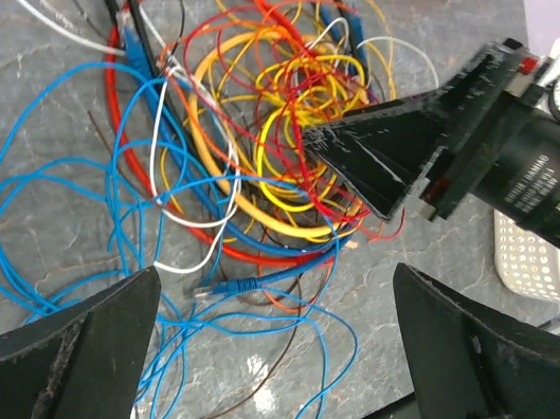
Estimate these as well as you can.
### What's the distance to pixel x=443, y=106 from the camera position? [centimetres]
Approximately 20.2cm

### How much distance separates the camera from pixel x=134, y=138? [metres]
Approximately 0.257m

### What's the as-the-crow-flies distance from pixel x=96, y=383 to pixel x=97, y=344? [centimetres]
Approximately 0.9cm

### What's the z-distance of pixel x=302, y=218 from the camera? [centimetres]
Approximately 30.7cm

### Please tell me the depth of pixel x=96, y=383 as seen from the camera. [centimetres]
Approximately 9.7cm

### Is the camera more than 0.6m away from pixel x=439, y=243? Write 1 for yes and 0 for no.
0

